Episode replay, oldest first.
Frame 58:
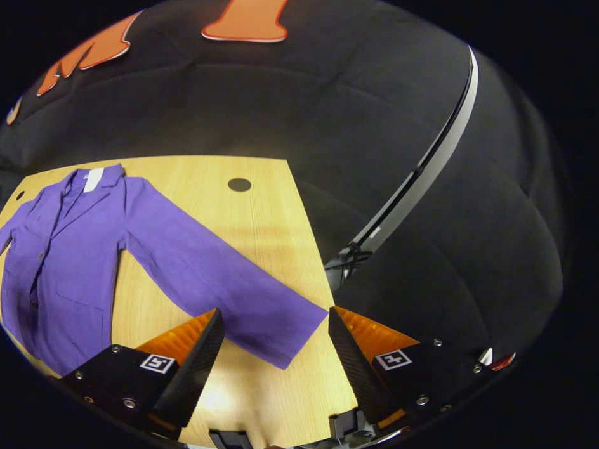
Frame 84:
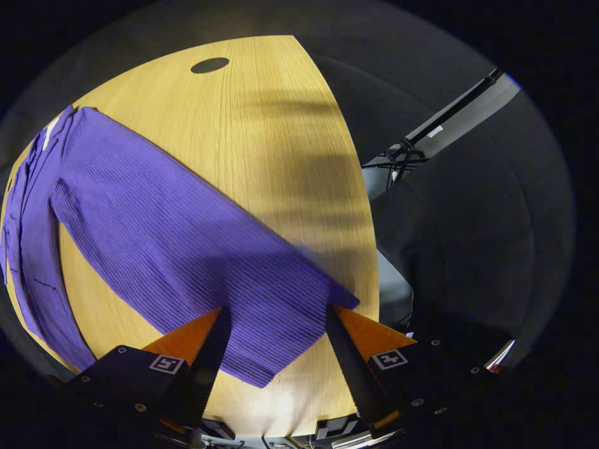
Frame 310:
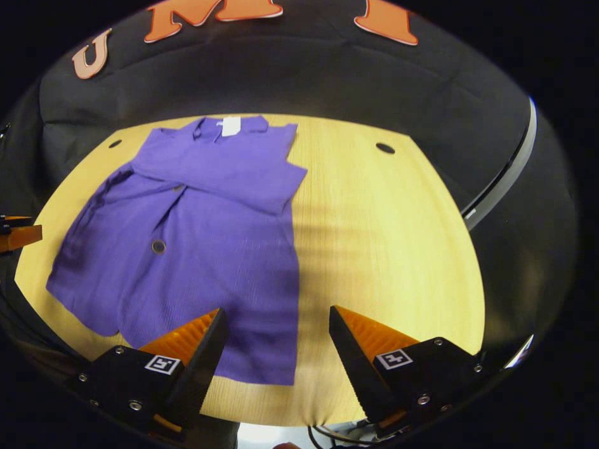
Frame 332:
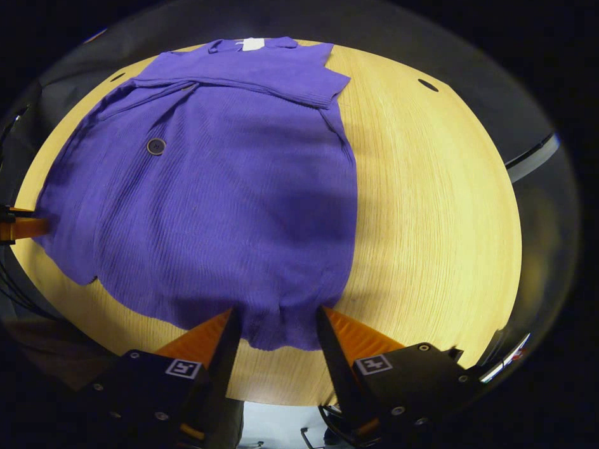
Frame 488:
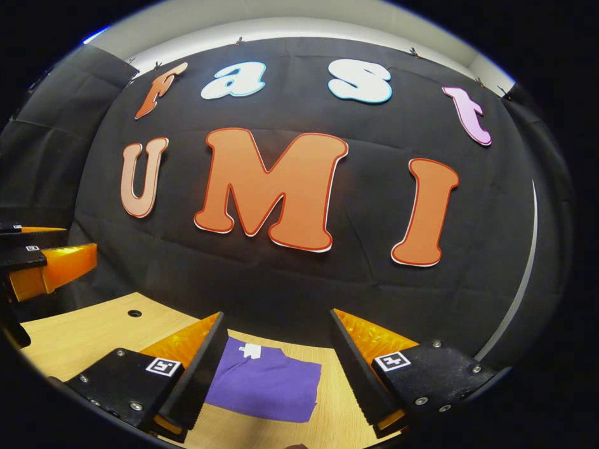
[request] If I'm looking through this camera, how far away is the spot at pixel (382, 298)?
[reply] 19.9 centimeters
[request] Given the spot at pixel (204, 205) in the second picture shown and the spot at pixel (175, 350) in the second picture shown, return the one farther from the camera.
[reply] The spot at pixel (204, 205) in the second picture shown
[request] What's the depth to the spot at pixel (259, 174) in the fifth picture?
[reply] 18.1 centimeters
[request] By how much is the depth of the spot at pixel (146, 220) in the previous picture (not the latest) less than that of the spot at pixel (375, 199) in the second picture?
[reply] 78.8 centimeters
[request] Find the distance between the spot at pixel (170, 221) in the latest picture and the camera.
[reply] 20.2 centimeters
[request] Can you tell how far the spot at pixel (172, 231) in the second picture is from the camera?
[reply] 13.6 centimeters
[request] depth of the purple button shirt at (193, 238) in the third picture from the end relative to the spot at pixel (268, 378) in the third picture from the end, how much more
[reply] 8.5 centimeters
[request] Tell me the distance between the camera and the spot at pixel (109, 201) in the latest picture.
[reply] 22.9 centimeters
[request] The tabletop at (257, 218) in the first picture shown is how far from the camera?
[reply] 39.6 centimeters
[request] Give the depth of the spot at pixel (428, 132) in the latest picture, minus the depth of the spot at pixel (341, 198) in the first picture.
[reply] -50.3 centimeters
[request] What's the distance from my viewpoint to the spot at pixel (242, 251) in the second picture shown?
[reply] 14.1 centimeters
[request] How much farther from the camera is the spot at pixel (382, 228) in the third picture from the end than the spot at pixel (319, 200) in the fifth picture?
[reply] 11.9 centimeters
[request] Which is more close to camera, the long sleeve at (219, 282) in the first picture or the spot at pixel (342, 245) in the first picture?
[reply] The long sleeve at (219, 282) in the first picture
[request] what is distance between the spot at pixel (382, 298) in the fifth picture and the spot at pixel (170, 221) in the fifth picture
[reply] 26.0 centimeters
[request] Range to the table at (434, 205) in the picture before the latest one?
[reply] 17.9 centimeters
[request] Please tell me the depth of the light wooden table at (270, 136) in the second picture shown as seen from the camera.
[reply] 16.0 centimeters
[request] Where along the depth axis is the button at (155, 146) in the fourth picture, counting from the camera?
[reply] 14.6 centimeters
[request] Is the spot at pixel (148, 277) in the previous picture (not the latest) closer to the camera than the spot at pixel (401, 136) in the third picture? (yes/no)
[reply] Yes
